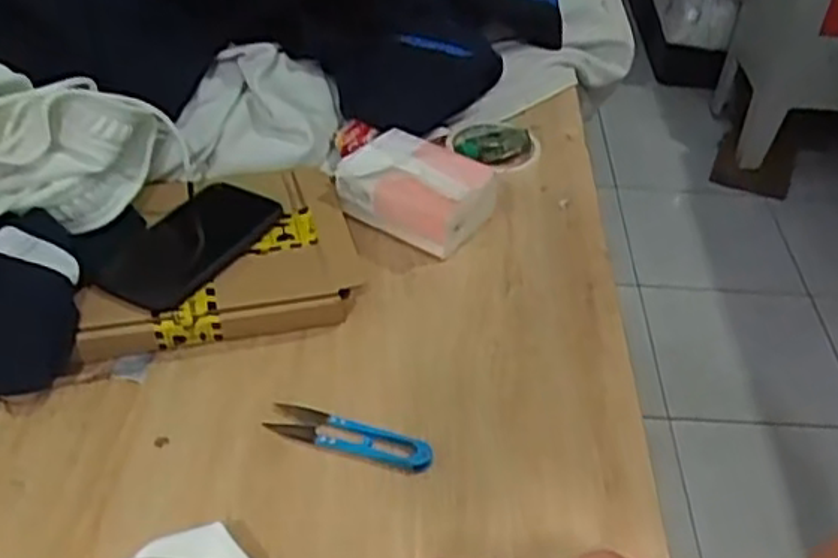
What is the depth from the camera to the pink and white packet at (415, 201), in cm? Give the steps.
Edges: (341, 158), (481, 224)
Actual size parallel to the image plane ≈ 14.1 cm
Size in the image = sqrt((481 - 341)^2 + (224 - 158)^2) = 155 px
Focal length ≈ 860 px
Depth = focal length * actual size / size in the image = 860 * 14.1 / 155 = 78.2 cm
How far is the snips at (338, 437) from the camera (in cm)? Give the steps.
Edges: (266, 422), (428, 468)
Actual size parallel to the image plane ≈ 11.8 cm
Size in the image = sqrt((428 - 266)^2 + (468 - 422)^2) = 168 px
Depth = focal length * actual size / size in the image = 860 * 11.8 / 168 = 60.4 cm
